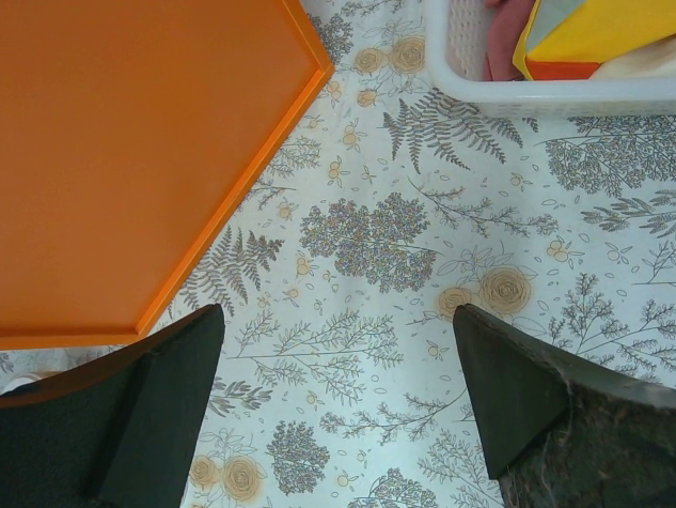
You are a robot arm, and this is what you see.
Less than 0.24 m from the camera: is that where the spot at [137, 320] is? Nope.
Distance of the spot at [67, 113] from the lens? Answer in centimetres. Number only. 24.9
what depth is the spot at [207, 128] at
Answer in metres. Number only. 0.345
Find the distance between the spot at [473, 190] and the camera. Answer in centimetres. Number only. 35.8
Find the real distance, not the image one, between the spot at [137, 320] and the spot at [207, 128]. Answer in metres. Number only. 0.209
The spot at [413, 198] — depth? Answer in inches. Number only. 14.7
